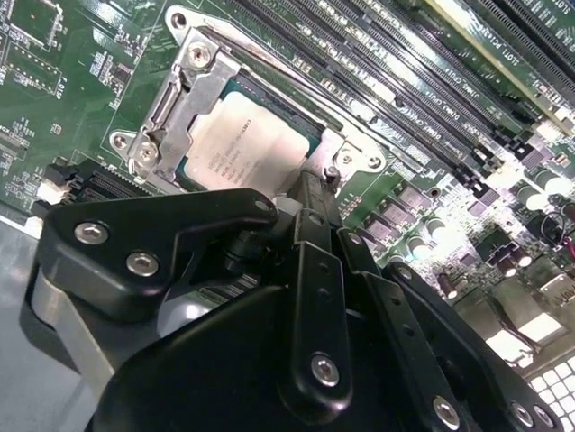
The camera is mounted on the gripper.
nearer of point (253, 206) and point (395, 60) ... Point (253, 206)
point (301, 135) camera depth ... 14.4 cm
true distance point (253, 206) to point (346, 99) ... 6.4 cm
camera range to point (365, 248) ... 12.2 cm
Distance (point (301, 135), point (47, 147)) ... 11.4 cm
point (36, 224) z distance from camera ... 15.7 cm
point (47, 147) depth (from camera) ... 15.8 cm
